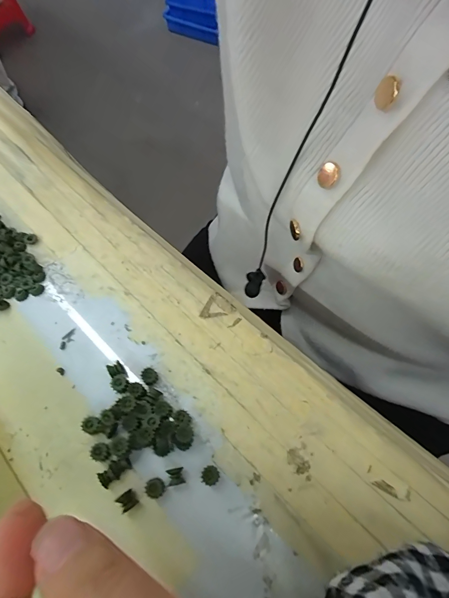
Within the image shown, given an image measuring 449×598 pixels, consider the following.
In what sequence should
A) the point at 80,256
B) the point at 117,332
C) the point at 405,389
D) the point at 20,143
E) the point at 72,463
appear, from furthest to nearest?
the point at 405,389, the point at 20,143, the point at 80,256, the point at 117,332, the point at 72,463

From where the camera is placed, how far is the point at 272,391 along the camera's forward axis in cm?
16.5

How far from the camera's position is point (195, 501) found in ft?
0.480

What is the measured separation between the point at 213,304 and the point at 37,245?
11.1cm

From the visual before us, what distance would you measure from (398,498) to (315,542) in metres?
0.038

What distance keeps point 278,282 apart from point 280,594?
0.633ft

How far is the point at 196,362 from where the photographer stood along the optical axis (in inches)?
6.78

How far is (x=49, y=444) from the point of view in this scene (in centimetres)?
15.7

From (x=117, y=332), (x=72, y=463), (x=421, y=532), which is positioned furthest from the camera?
(x=117, y=332)

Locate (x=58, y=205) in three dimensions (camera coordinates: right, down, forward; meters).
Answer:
(-0.103, -0.059, 0.218)

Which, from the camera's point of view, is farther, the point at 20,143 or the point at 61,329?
the point at 20,143

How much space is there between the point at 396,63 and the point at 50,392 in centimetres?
19.9

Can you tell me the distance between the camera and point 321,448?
0.153 m

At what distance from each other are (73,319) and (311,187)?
13.6 centimetres

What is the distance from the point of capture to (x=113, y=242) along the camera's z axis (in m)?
0.206

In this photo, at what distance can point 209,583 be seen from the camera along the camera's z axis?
0.135 metres

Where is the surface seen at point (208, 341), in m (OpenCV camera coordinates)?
(-0.008, 0.022, 0.177)

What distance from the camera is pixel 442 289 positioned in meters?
0.144

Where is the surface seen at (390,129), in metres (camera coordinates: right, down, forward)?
(0.062, -0.064, 0.131)

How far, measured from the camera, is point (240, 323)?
0.595 ft

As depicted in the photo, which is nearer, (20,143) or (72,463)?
(72,463)

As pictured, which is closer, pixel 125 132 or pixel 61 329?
pixel 61 329
